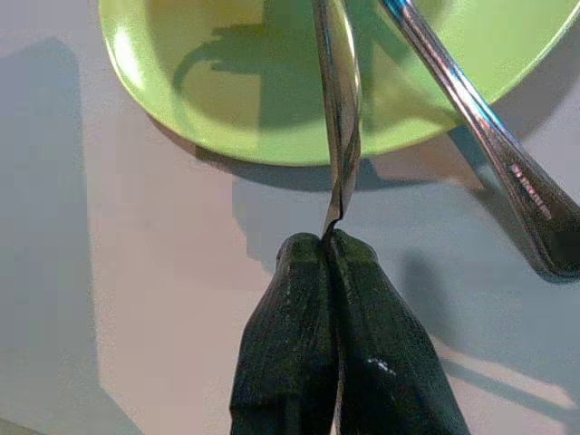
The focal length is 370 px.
[INFO] proximity winner pixel column 569, row 226 vs pixel column 126, row 375: pixel column 569, row 226
[INFO] proximity winner pixel column 177, row 358 vs pixel column 479, row 57: pixel column 479, row 57
[INFO] proximity winner pixel column 573, row 210 vs pixel column 61, row 192: pixel column 573, row 210
[INFO] pixel column 304, row 311 depth value (cm): 7
[INFO] pixel column 61, row 192 to pixel column 304, row 311 straight line (cm): 25
